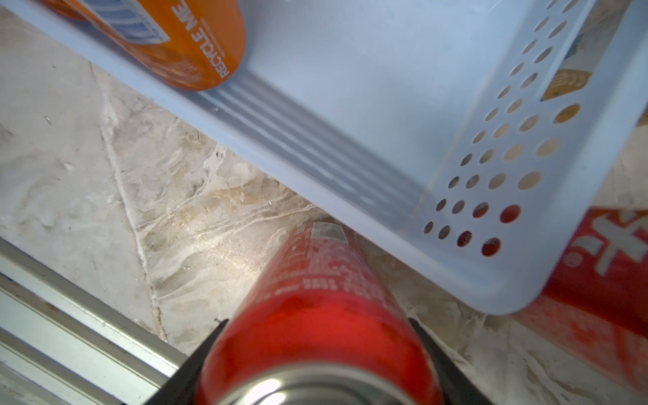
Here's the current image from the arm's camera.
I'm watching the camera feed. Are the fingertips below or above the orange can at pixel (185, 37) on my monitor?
Below.
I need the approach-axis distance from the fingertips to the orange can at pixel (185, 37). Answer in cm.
Around 6.1 centimetres.
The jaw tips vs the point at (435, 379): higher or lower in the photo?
Higher.
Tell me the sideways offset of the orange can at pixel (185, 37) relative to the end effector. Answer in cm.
6.2 centimetres left.
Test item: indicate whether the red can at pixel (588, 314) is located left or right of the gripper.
Right.
